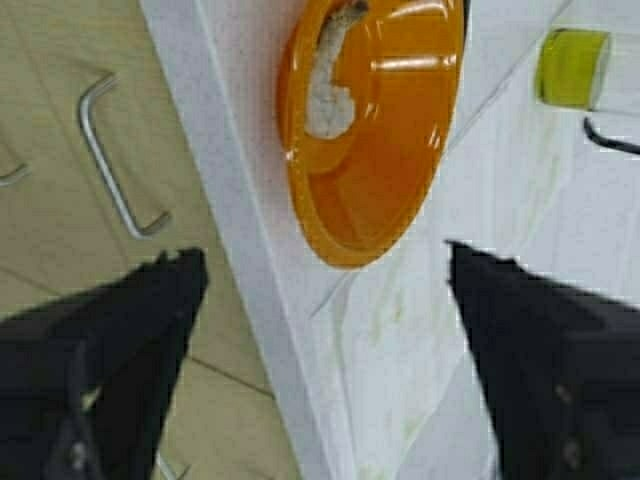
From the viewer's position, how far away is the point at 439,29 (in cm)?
36.4

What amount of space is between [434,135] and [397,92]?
0.113 ft

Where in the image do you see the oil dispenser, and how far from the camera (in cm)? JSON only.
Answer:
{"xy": [572, 69], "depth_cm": 67.4}

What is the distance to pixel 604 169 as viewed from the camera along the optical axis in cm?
95.3

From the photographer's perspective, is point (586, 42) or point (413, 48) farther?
point (586, 42)

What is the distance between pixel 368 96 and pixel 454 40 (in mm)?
59

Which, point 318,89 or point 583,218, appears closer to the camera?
point 318,89

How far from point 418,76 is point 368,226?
0.09 meters

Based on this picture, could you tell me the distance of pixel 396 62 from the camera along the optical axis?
0.37 metres

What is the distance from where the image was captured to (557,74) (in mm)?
686

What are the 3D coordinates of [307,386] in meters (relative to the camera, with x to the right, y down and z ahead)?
(-0.027, 0.102, 0.401)

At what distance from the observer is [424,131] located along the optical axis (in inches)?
15.17

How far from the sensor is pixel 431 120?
0.39 m

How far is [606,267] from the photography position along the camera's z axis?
1.05 meters

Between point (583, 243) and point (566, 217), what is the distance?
54 mm

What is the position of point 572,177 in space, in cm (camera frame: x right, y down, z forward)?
(34.4, -7.1, 99.4)

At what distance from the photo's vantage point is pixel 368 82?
1.218 feet

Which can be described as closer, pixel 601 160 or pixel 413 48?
pixel 413 48
